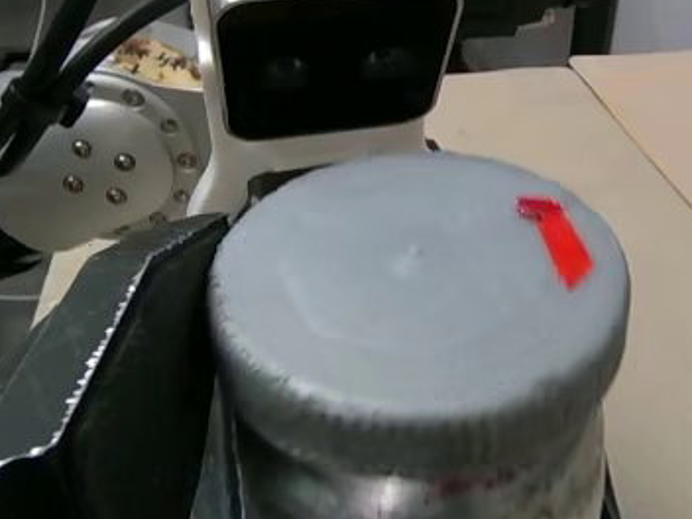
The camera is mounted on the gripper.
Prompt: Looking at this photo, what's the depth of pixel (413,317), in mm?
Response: ~77 millimetres

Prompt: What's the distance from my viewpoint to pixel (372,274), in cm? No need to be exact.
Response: ~8 centimetres

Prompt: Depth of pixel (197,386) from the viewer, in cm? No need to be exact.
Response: ~8 centimetres

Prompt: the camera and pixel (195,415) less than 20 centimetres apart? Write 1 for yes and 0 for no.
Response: 1

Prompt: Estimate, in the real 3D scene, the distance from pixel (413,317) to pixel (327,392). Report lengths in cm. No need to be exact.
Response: ~1 centimetre

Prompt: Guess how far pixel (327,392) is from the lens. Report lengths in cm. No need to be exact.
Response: ~7 centimetres

